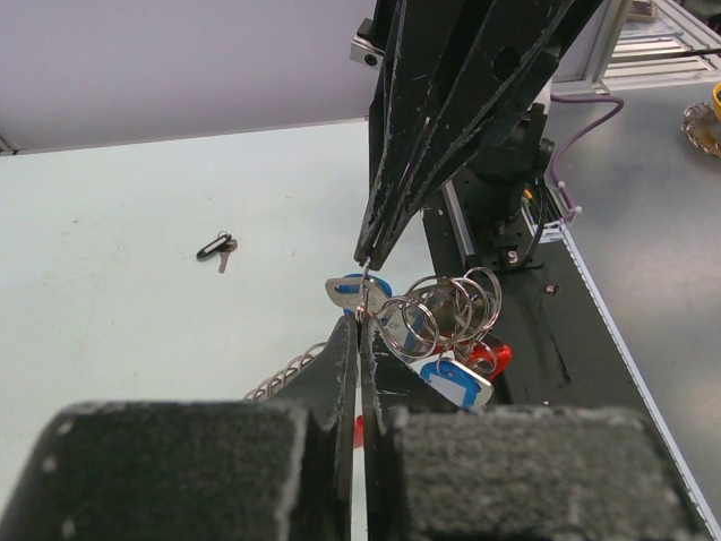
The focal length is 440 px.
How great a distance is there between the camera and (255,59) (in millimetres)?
706

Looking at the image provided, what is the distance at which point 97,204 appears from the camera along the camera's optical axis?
2.062ft

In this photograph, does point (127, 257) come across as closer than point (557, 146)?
Yes

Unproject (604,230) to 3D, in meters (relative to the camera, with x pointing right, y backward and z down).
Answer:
(0.299, -0.535, -0.049)

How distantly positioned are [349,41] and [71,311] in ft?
1.789

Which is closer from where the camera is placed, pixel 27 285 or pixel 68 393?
pixel 68 393

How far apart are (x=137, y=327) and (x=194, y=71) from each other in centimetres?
44.6

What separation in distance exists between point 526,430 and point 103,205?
2.329 feet

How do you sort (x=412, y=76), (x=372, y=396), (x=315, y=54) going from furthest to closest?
1. (x=315, y=54)
2. (x=412, y=76)
3. (x=372, y=396)

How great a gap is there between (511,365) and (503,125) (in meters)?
0.300

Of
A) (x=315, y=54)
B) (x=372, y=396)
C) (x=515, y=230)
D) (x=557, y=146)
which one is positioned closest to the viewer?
(x=372, y=396)

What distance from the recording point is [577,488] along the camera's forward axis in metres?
0.031

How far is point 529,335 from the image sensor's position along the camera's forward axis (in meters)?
0.449

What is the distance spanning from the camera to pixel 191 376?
0.445 metres

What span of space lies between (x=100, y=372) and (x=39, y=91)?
0.545 m

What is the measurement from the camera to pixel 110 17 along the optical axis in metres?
0.646

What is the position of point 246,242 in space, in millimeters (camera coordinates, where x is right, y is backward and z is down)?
(-145, -561, -35)

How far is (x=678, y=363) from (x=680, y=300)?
8.1 centimetres

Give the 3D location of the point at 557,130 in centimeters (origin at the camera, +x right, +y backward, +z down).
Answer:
(29.8, -66.5, -21.2)

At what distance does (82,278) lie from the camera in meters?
0.541

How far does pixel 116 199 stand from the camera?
631 millimetres

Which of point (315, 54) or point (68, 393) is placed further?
point (315, 54)

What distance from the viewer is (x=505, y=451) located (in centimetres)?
3.2
